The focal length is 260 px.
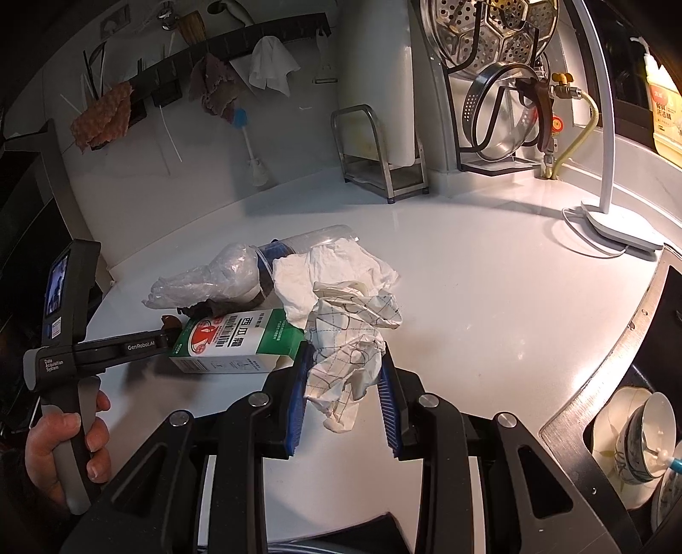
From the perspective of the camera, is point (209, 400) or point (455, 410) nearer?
point (455, 410)

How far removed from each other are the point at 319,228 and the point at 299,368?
32.8 cm

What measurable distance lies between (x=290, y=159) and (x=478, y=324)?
0.521 m

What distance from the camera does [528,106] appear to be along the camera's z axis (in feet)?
0.768

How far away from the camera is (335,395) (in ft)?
0.332

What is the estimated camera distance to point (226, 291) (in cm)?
18.6

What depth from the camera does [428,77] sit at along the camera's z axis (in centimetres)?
28.5

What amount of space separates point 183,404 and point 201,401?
0.068 ft

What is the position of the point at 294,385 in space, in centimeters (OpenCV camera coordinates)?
(-1.7, 3.3, 8.7)

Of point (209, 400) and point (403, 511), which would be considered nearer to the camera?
point (403, 511)

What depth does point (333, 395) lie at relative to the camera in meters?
0.101

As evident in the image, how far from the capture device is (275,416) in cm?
7.3

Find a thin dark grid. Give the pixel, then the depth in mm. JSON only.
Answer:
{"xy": [347, 358], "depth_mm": 107}

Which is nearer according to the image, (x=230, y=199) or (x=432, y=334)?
(x=432, y=334)

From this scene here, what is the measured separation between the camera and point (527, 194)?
0.354m

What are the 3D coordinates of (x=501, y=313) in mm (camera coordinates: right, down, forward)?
(131, 19, 187)

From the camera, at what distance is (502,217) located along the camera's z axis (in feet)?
1.008

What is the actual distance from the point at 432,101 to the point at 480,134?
0.299 feet
